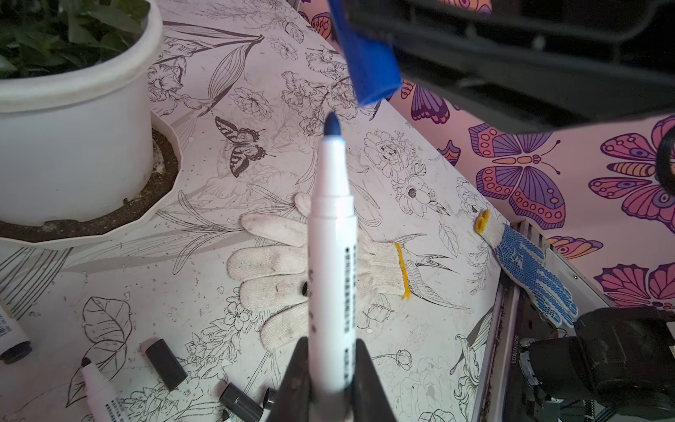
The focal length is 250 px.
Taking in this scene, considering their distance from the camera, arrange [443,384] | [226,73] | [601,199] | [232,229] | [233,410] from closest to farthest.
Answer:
[233,410], [232,229], [443,384], [226,73], [601,199]

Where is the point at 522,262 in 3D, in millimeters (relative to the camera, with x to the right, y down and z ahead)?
(342, 88, 480)

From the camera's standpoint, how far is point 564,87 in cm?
6.4

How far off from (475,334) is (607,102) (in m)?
0.36

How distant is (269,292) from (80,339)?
0.14 metres

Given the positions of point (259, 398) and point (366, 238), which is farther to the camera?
point (366, 238)

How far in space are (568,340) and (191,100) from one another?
1.802ft

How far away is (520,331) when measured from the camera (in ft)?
1.25

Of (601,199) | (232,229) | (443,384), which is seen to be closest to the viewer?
(232,229)

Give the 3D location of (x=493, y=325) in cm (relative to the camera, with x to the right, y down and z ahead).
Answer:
(22.7, 15.5, 37.7)

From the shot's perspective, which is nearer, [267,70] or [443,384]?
[443,384]

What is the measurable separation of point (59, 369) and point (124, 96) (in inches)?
7.04

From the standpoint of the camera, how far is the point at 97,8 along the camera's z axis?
0.13m

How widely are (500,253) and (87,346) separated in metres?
0.54

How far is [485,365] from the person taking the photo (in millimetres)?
336

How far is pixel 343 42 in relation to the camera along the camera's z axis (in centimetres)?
7.4

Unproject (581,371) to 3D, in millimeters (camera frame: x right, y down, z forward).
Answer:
(273, 168, 295)

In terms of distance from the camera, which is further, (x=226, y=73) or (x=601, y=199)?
(x=601, y=199)

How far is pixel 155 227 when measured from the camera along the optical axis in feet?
0.77

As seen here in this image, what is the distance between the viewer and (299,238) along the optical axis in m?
0.29

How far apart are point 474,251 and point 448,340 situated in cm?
17.1

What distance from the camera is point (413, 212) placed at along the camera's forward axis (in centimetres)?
41.8

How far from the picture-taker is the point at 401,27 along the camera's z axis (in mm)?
63
